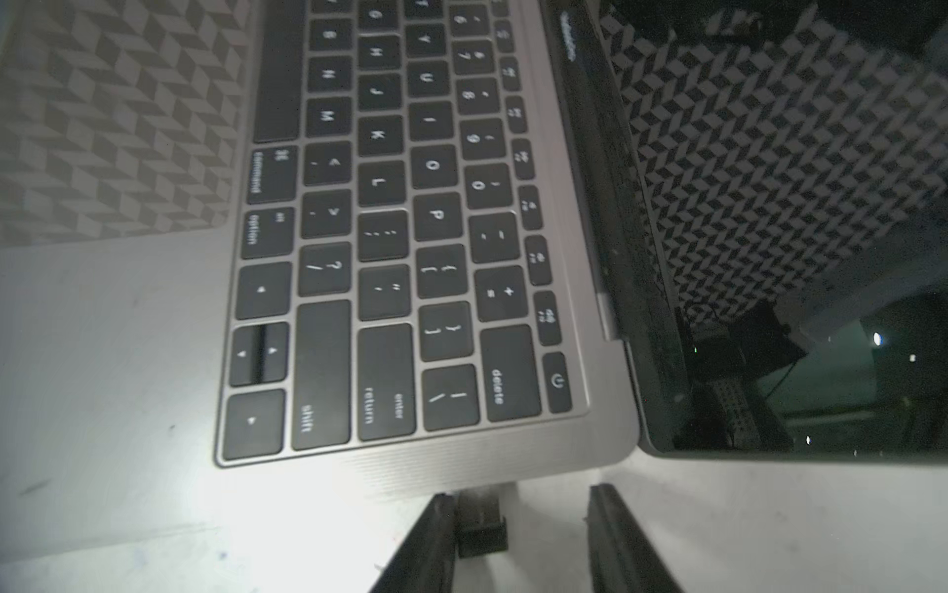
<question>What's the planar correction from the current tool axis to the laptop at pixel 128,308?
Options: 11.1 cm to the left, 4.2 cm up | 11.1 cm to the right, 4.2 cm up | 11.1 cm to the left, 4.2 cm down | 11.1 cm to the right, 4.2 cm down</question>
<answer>11.1 cm to the left, 4.2 cm up</answer>
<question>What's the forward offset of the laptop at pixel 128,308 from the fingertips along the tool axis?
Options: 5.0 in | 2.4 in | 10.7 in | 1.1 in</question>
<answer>1.1 in</answer>
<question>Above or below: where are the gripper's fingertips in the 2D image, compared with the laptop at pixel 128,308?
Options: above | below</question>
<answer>below</answer>
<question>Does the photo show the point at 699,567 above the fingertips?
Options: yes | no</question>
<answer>no</answer>
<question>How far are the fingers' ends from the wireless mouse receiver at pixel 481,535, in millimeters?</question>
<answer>11 mm</answer>
